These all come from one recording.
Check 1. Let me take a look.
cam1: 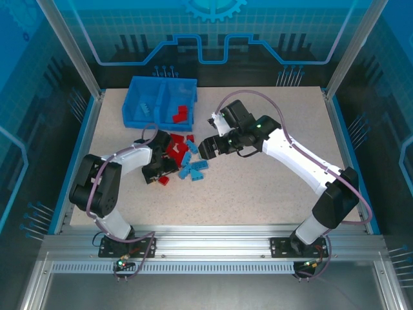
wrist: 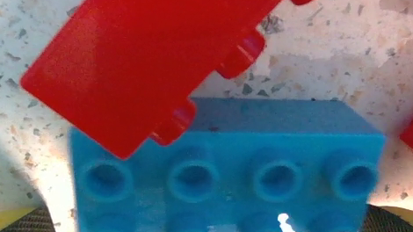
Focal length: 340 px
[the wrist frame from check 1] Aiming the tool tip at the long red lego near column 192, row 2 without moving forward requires 0.2 centimeters to the left and 6.3 centimeters up.
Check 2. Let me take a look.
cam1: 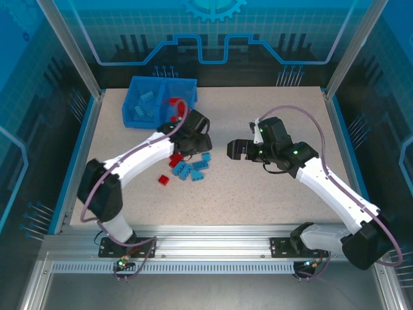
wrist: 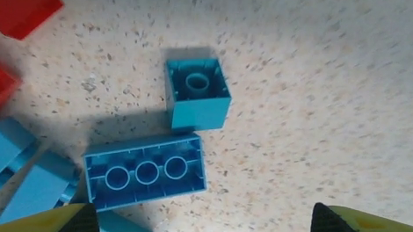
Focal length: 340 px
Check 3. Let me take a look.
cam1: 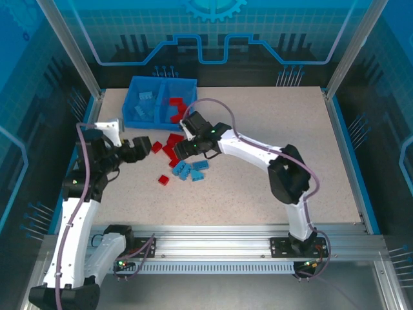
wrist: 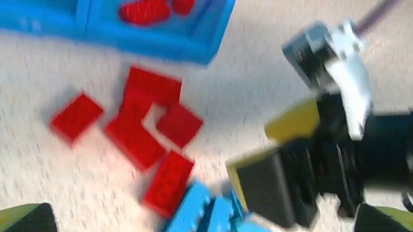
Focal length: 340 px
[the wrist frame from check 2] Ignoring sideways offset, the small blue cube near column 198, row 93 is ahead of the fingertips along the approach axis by 10.3 centimeters.
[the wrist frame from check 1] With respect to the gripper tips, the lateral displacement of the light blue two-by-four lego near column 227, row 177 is 0.4 centimeters to the right.
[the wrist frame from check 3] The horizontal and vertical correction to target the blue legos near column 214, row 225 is 0.9 centimeters to the right and 19.3 centimeters down.
